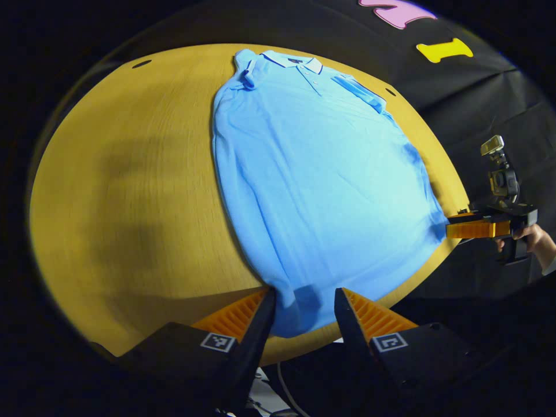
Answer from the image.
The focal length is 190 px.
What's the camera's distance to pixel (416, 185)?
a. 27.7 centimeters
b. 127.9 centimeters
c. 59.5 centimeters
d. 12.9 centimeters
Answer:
a
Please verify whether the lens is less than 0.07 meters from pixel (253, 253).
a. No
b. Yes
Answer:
a
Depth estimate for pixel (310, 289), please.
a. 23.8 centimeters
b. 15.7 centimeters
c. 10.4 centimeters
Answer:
b
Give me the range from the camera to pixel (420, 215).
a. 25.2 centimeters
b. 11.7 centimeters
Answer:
a
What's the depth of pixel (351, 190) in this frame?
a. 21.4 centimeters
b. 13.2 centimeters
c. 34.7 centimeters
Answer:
a
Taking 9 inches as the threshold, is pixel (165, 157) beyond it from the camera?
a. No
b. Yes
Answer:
a
